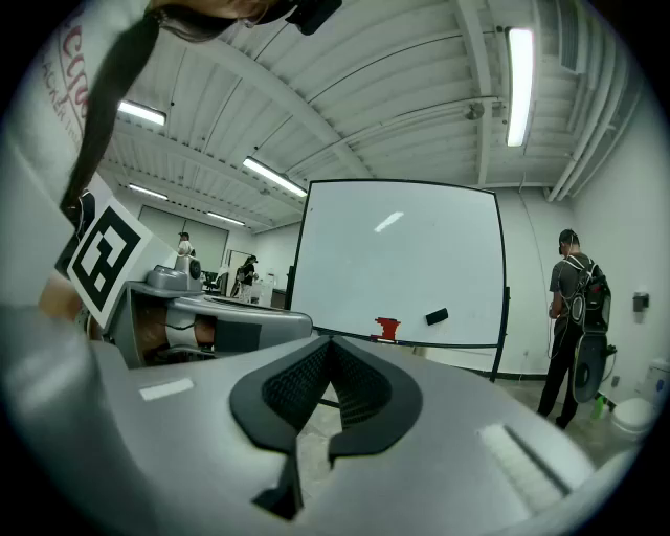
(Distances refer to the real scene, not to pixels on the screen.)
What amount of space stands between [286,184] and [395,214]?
6.128 ft

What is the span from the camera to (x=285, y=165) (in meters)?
2.082

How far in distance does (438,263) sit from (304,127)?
1875 millimetres

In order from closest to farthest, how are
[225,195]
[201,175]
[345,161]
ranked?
[345,161], [201,175], [225,195]

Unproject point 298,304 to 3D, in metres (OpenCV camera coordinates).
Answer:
(-0.180, 0.194, 0.756)

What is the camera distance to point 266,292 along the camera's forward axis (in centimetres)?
390.2

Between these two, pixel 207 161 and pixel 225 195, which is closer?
pixel 207 161

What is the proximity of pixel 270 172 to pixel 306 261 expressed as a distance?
1667mm

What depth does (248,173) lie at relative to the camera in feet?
7.416

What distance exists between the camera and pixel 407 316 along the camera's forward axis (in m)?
0.631

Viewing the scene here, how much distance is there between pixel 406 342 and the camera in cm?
61.5

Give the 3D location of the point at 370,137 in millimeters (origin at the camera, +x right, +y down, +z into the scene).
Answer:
(383, -1408, 1450)

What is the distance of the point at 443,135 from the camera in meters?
1.154

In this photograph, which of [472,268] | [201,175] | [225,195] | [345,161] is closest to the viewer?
[472,268]

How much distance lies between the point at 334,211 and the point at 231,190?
3.176 m

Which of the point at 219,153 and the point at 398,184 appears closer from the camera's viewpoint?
the point at 398,184

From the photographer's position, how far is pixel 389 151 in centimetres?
159.0

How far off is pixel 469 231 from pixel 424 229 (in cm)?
22.8

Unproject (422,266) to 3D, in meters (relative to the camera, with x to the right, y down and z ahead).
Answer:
(0.383, 0.007, 0.645)

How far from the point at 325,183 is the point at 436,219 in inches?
23.66

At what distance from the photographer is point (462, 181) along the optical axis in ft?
5.518

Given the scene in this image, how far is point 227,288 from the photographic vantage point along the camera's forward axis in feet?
14.286

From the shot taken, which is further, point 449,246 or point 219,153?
point 219,153
